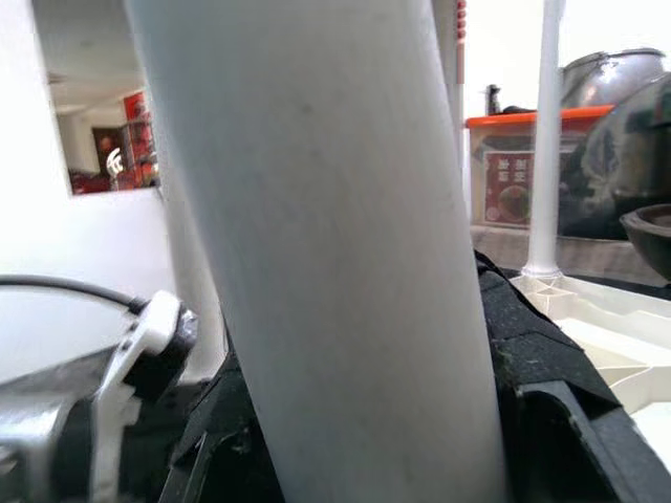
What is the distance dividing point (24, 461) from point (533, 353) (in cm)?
20.6

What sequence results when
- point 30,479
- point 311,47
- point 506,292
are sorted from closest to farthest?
1. point 311,47
2. point 506,292
3. point 30,479

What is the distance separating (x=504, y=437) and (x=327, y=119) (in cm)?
5.0

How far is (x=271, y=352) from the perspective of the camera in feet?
0.180

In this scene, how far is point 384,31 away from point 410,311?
0.113 ft

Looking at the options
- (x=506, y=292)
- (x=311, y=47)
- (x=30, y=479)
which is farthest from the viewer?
(x=30, y=479)

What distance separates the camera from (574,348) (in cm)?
6.3

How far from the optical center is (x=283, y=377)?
2.16 inches

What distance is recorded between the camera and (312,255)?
2.03 inches

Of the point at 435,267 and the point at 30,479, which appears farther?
the point at 30,479

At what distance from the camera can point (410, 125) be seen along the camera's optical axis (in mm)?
54

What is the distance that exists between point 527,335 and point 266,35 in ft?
0.184

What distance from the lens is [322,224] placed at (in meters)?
0.051

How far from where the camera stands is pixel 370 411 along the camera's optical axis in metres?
0.053

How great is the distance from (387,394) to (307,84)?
39 mm

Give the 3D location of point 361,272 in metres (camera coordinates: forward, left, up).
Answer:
(0.052, -0.003, -0.003)

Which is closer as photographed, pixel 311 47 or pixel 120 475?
pixel 311 47

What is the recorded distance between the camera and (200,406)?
0.226 feet

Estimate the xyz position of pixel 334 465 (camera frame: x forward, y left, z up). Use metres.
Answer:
(0.056, 0.000, -0.028)

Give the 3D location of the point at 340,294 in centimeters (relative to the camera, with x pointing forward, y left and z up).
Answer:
(5.2, 0.0, -0.6)

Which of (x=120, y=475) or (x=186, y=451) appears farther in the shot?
(x=120, y=475)

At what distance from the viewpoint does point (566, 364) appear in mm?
61
